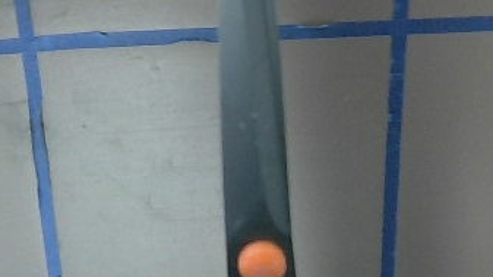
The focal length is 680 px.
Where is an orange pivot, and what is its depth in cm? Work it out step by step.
Location: (262, 258)
Endpoints: (237, 263), (285, 263)
Size in pixels = 285 − 237 = 48 px
Real size ≈ 1.0 cm
Depth = focal length × real size / size in pixels = 680 × 1.0 / 48 = 14.2 cm
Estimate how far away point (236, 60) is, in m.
0.134
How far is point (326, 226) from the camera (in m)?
0.478
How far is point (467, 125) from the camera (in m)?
0.453
